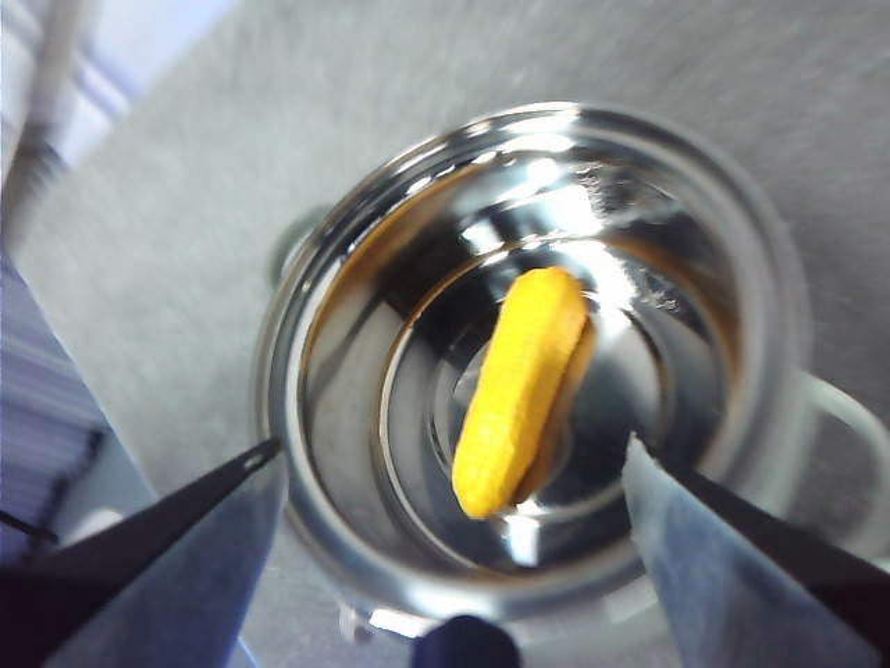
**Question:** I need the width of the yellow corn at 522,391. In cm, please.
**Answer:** About 3.9 cm

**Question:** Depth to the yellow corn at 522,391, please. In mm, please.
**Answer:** About 301 mm

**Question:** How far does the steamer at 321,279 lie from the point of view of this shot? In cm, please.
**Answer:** About 32.6 cm

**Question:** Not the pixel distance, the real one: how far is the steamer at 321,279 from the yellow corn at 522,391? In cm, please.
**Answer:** About 11.9 cm

